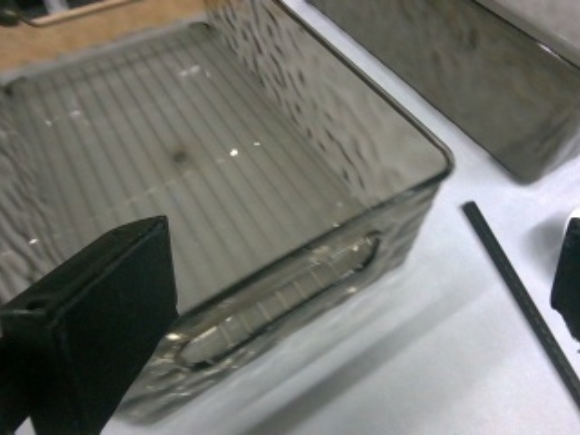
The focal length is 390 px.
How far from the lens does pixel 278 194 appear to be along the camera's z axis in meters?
0.230

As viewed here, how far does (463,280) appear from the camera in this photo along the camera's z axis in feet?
0.649

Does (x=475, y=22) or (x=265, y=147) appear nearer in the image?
(x=475, y=22)

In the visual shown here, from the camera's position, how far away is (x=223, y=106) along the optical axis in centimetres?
27.2

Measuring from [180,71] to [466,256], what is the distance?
0.232m

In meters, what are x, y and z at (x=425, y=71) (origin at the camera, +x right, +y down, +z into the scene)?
(0.090, -0.097, 0.255)

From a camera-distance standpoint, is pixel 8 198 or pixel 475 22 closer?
pixel 8 198

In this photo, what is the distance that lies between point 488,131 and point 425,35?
72mm

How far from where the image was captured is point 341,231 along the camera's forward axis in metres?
0.128

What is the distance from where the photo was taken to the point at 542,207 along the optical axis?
22.0 cm

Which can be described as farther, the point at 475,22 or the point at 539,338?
the point at 475,22

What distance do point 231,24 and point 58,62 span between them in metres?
0.127

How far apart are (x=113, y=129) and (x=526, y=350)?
268 millimetres

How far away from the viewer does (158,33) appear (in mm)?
314

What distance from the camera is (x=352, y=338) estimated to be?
0.185 metres

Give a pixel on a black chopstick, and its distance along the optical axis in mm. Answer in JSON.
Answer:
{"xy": [531, 318], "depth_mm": 183}

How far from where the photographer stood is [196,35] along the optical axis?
316 millimetres

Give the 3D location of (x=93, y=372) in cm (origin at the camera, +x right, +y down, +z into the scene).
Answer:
(-3.1, 2.5, 6.5)
